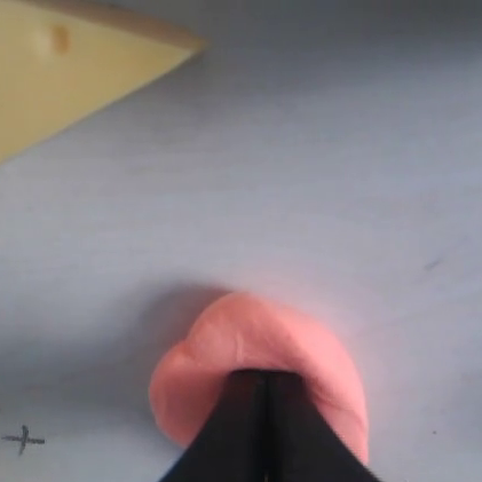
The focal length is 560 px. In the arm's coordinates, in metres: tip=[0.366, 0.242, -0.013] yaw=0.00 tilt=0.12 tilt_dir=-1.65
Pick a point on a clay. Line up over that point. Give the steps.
Clay: at (206, 373)
Going straight down, the gripper lands at: (266, 370)
Gap right in the image: about -0.013 m
Gap up in the image: about 0.009 m
Image right, in the arm's axes = (cos(yaw), sin(yaw)) = (cos(0.00), sin(0.00)) = (1.000, 0.000)
Image up, in the arm's axes = (-sin(yaw), cos(yaw)) = (0.000, 1.000)
Move = gap right * image right + gap up * image up = -0.013 * (1.000, 0.000) + 0.009 * (0.000, 1.000) = (-0.013, 0.009) m
New position = tip + move = (0.366, 0.242) + (-0.013, 0.009) = (0.353, 0.251) m
Distance to move = sqrt((-0.013)^2 + 0.009^2) = 0.016 m
Lined up already (within 0.02 m)? 0.016 < 0.02, so yes
